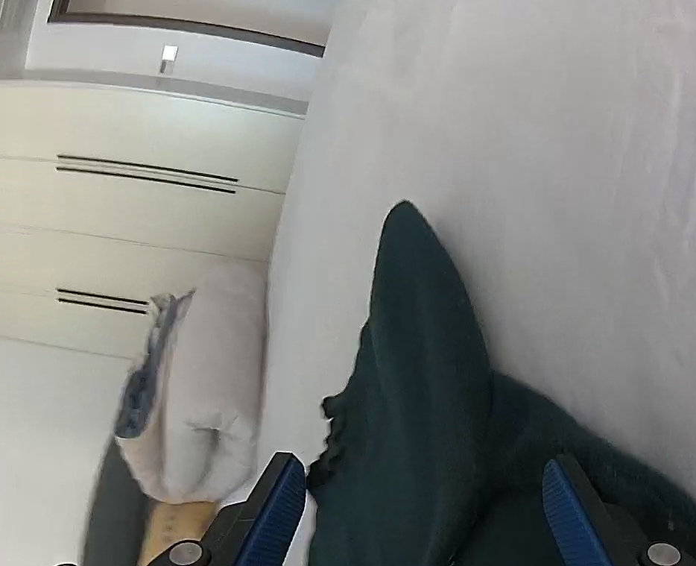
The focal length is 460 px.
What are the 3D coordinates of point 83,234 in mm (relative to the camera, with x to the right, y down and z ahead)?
(-1642, -353, 2471)

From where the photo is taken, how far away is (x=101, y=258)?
2568mm

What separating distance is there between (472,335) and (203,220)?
2.611 metres

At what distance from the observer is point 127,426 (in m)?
1.293

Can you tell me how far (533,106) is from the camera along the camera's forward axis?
19.9 cm

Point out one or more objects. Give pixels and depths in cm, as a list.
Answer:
- pale wardrobe (123, 199): 245.1 cm
- white pillow (212, 385): 131.2 cm

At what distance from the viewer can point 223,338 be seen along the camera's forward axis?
1481 millimetres

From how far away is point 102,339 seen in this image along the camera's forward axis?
2782 millimetres

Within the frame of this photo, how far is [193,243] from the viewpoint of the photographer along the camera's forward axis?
2.648 metres

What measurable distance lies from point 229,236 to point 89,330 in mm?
1186

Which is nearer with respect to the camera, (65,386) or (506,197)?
(506,197)

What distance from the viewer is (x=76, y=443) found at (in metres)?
2.386

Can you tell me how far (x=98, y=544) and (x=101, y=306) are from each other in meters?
1.541

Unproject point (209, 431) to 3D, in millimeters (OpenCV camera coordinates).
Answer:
(-407, 403, 1211)

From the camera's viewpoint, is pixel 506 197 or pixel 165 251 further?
pixel 165 251

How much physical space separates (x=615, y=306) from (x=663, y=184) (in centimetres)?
4.5

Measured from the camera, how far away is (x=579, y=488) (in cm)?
8.3

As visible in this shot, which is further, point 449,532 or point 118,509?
point 118,509
